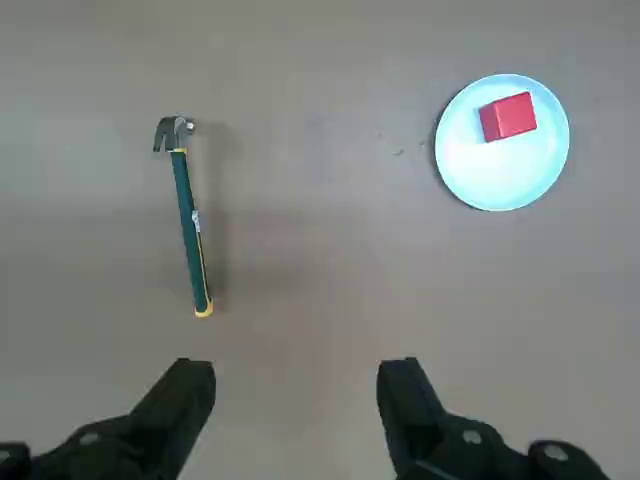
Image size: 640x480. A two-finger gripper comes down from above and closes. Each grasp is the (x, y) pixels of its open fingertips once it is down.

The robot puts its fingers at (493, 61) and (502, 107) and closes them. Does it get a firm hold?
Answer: No

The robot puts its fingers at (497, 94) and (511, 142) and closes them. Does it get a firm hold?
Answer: Yes

